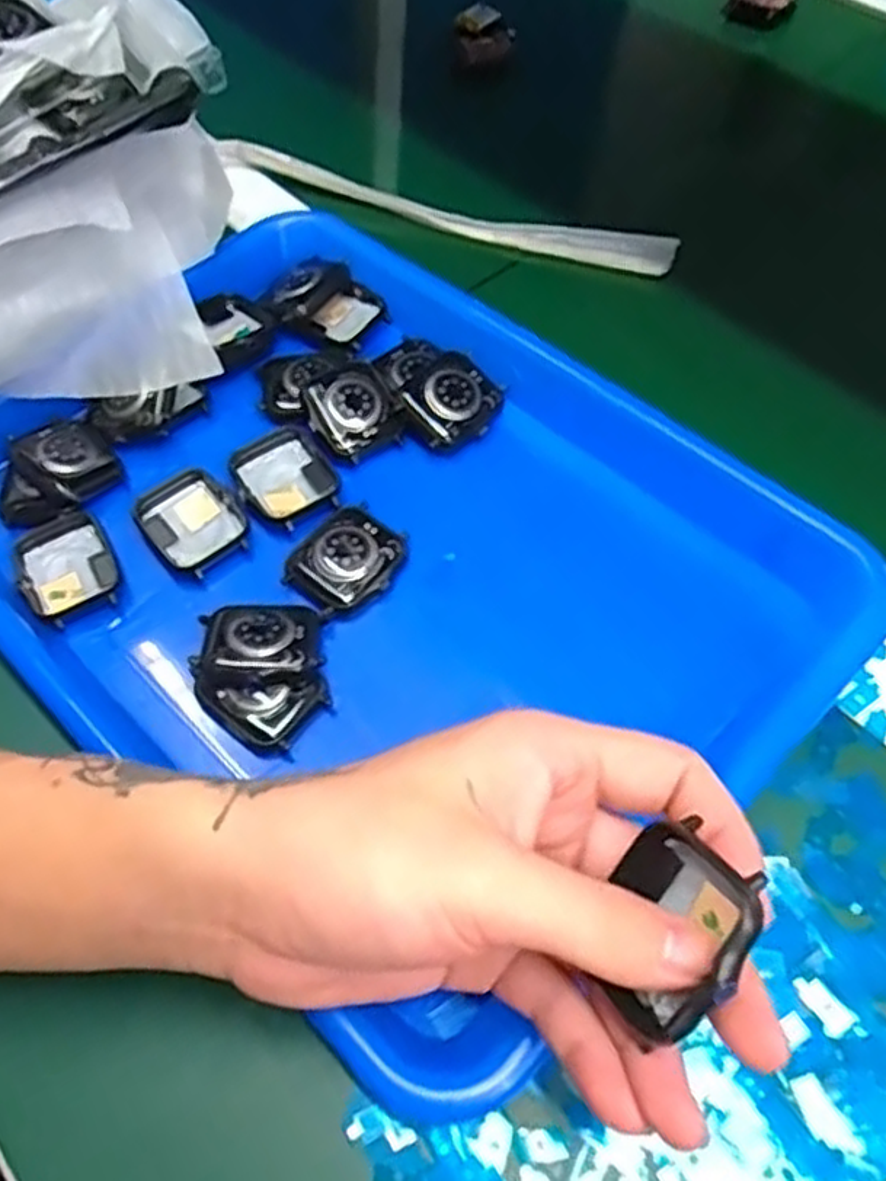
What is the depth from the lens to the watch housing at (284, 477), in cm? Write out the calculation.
Edges: (245, 503), (324, 455)
Real size across the view ~ 3.9 cm
Size in pixels = sqrt((324 - 245)**2 + (503 - 455)**2) = 92 px
Focal length ~ 930 px
Distance = focal length * real size / size in pixels = 930 * 3.9 / 92 = 39.4 cm
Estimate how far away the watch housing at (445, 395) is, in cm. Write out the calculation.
Edges: (481, 371), (417, 436)
Real size across the view ~ 4.0 cm
Size in pixels = sqrt((481 - 417)**2 + (436 - 371)**2) = 91 px
Distance = focal length * real size / size in pixels = 930 * 4.0 / 91 = 40.9 cm
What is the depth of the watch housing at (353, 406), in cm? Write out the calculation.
Edges: (330, 371), (374, 452)
Real size across the view ~ 4.1 cm
Size in pixels = sqrt((374 - 330)**2 + (452 - 371)**2) = 92 px
Distance = focal length * real size / size in pixels = 930 * 4.1 / 92 = 41.4 cm
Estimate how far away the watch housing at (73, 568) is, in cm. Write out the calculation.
Edges: (18, 591), (111, 546)
Real size across the view ~ 4.2 cm
Size in pixels = sqrt((111 - 18)**2 + (591 - 546)**2) = 103 px
Distance = focal length * real size / size in pixels = 930 * 4.2 / 103 = 37.9 cm
